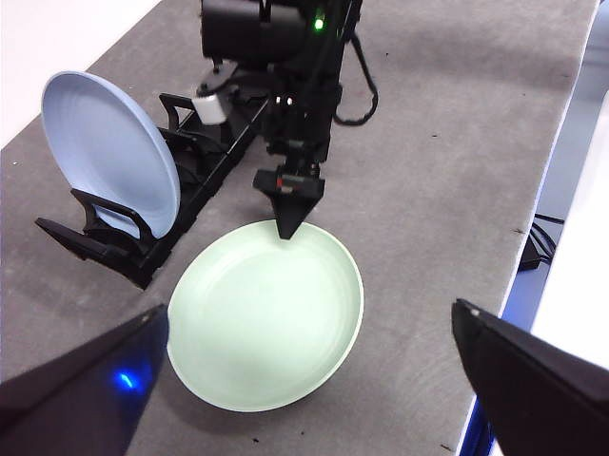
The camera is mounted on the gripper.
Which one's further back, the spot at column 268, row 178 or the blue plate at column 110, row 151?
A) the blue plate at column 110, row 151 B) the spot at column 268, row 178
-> A
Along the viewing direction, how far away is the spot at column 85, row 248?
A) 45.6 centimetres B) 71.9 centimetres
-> A
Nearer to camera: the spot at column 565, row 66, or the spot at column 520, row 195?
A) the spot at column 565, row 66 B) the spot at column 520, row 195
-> B
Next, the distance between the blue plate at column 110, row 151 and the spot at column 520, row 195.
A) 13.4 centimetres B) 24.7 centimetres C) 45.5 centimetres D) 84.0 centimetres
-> C
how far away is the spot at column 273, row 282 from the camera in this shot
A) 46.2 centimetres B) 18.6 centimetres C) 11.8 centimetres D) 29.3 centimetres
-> A
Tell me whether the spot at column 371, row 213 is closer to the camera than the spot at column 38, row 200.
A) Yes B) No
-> A
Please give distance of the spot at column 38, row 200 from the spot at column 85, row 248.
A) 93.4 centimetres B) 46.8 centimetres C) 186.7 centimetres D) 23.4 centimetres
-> D
